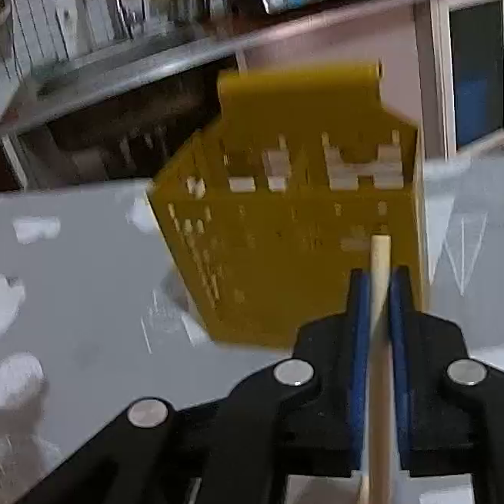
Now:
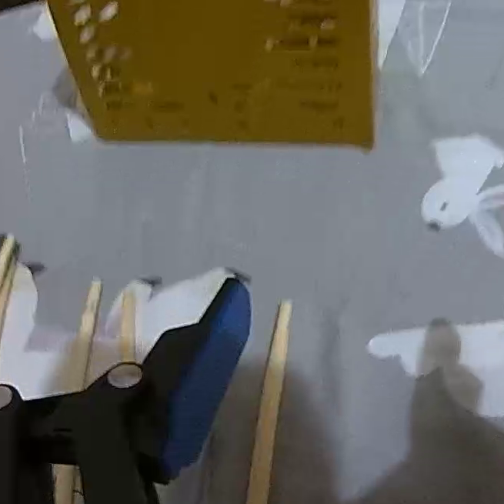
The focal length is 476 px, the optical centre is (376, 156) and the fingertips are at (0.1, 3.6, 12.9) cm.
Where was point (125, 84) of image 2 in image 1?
[227, 293]
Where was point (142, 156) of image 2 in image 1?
[250, 358]
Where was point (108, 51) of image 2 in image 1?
[215, 271]
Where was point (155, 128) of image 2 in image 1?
[257, 337]
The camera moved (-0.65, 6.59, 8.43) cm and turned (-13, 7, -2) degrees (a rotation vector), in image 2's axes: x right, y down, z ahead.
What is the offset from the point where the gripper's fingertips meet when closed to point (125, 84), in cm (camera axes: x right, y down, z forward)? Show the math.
Same point in image 1: (227, 293)
Lens distortion: too large to triangulate
Depth ≈ 20.2 cm
Right of the camera ≈ -12.0 cm
Down from the camera ≈ -3.4 cm
From the fingertips = (right, down, depth) - fingertips = (-12.0, -3.4, 20.2) - (0.1, 3.6, 12.9) = (-12.1, -7.0, 7.3) cm
Between the fingers? no
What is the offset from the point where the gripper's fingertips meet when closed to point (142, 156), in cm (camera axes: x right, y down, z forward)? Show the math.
Same point in image 1: (250, 358)
Lens distortion: too large to triangulate
Depth ≈ 21.7 cm
Right of the camera ≈ -11.7 cm
Down from the camera ≈ 0.0 cm
From the fingertips = (right, down, depth) - fingertips = (-11.7, 0.0, 21.7) - (0.1, 3.6, 12.9) = (-11.8, -3.6, 8.8) cm
Between the fingers? no
